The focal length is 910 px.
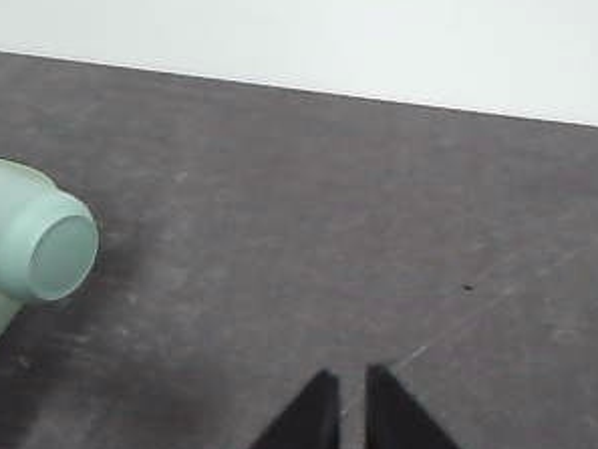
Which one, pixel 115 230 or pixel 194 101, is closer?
pixel 115 230

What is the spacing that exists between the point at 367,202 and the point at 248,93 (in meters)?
0.20

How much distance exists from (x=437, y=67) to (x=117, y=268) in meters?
0.36

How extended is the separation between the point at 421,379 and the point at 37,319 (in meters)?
0.17

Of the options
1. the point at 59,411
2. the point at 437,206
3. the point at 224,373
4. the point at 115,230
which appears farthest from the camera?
the point at 437,206

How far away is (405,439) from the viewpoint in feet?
0.33

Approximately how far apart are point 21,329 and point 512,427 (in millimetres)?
214

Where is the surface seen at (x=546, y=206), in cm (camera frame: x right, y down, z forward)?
(16.0, -1.2, 57.9)

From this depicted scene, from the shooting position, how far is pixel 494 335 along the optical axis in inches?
17.16

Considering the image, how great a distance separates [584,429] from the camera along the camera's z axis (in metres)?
0.38

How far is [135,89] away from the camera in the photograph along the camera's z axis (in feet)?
2.29

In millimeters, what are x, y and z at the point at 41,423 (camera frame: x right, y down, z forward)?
(-97, 75, 353)

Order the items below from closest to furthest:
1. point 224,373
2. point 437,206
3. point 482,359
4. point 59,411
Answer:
point 59,411 < point 224,373 < point 482,359 < point 437,206

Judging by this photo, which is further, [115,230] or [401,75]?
[401,75]

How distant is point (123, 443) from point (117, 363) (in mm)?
50

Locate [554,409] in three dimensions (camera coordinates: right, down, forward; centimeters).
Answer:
(11.0, 7.9, 38.8)

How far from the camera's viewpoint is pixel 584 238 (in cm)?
54.1

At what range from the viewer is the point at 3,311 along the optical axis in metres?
0.35

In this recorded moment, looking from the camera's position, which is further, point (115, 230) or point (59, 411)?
point (115, 230)

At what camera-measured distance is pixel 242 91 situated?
0.72 m

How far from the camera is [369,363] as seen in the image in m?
0.41

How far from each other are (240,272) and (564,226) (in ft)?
0.71

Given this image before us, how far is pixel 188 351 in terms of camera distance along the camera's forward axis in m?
0.40
